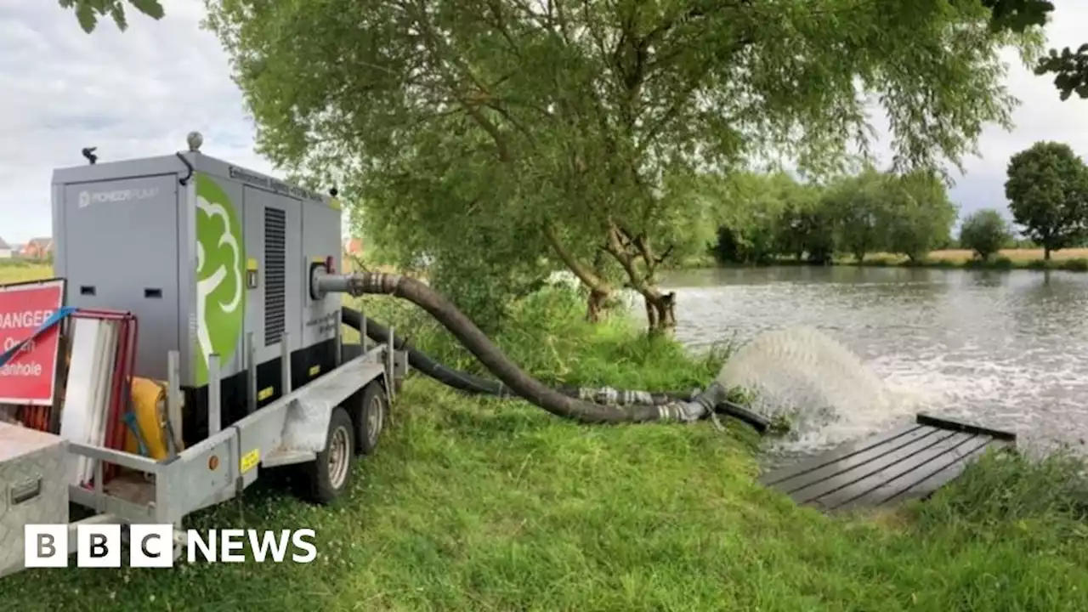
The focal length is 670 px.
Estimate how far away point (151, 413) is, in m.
2.957
